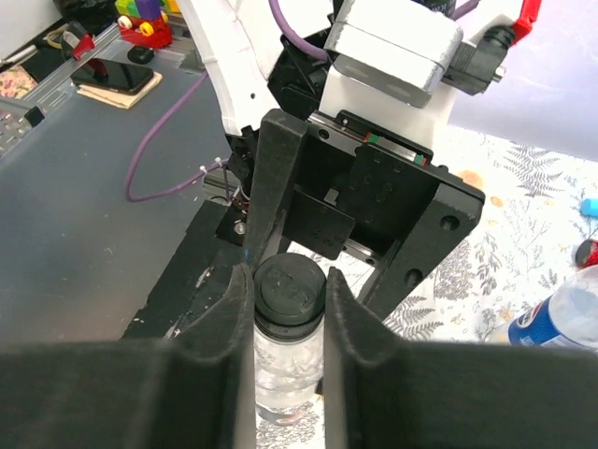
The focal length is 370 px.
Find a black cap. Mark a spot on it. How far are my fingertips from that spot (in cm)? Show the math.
Where the fingertips would meet: pixel (295, 276), depth ≈ 14.9 cm
Black cap: pixel (290, 280), depth ≈ 12.9 cm
Ahead = object depth − fingertip depth = 12.9 − 14.9 = -2.0 cm
Right of the fingertips ≈ -0.2 cm
Down from the fingertips ≈ -0.1 cm
Straight-line distance = √(ahead² + right² + down²) = √((-2.0)² + (-0.2)² + (-0.1)²) = 2.0 cm
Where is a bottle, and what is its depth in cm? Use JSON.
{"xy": [563, 322], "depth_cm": 31.0}
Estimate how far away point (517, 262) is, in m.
0.51
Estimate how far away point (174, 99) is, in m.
0.70
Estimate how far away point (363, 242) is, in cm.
22.6
